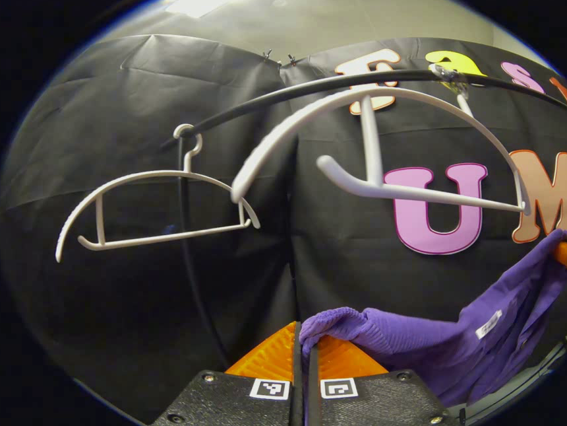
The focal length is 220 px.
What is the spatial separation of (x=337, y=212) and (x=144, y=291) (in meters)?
0.582

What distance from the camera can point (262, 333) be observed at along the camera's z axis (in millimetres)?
559

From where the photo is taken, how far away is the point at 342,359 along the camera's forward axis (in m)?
0.079

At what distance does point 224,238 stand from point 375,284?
45.4 centimetres

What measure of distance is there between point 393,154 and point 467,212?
0.282 m

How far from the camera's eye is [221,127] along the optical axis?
20.99 inches

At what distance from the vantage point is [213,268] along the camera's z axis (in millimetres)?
489

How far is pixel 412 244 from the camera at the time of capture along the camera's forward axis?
49.4 centimetres

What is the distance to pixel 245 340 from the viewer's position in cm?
51.2

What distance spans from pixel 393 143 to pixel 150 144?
0.631 metres

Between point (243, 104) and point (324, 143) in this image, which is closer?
point (243, 104)

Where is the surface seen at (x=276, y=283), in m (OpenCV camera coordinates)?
(-0.026, 0.256, 0.649)

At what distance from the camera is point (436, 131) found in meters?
0.436

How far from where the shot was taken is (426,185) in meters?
0.466

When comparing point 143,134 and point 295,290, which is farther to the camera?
point 295,290

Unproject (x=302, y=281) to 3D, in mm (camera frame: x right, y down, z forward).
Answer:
(65, 276, 708)

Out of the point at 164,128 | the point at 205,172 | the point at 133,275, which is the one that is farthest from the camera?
the point at 205,172

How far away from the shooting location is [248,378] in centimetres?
6.0

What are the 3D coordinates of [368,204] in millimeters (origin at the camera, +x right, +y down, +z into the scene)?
(246, -31, 580)

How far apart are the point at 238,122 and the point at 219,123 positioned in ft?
1.297

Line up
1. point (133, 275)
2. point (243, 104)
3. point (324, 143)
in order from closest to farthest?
1. point (243, 104)
2. point (133, 275)
3. point (324, 143)

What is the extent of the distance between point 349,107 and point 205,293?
2.562 feet

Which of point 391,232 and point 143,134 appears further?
point 391,232
